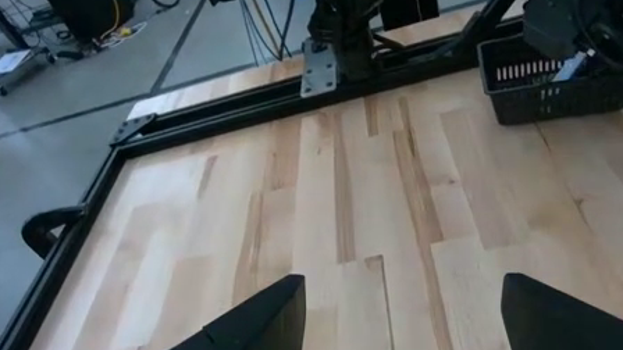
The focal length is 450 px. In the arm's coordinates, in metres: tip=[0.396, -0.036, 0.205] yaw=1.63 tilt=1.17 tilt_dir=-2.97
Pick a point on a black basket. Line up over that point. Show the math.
Black basket: at (530, 97)
Going straight down, the gripper lands: below the picture
Error right in the picture ≈ 0.115 m
Error up in the picture ≈ 0.343 m
Picture right, in the arm's axes = (cos(yaw), sin(yaw)) = (cos(1.63), sin(1.63)) = (-0.059, 0.998)
Picture up, in the arm's axes = (-sin(yaw), cos(yaw)) = (-0.998, -0.059)
Move = error right · picture right + error up · picture up = 0.115 · (-0.059, 0.998) + 0.343 · (-0.998, -0.059) = (-0.349, 0.095) m
Target = tip + move = (0.396, -0.036) + (-0.349, 0.095) = (0.047, 0.059) m
Distance to move = √((-0.349)² + 0.095²) = 0.362 m
Lined up before the move (within 0.02 m)? 0.362 ≥ 0.02, so no
